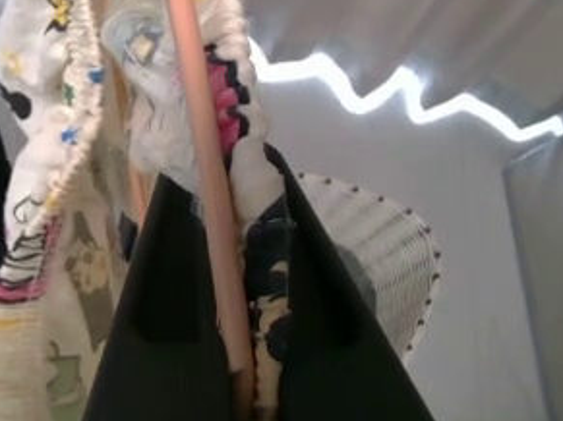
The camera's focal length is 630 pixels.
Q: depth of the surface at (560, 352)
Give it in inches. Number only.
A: 58.1
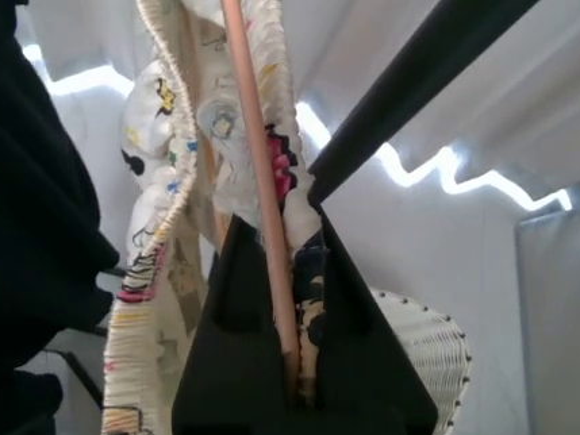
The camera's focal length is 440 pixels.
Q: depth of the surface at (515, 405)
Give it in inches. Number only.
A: 51.1
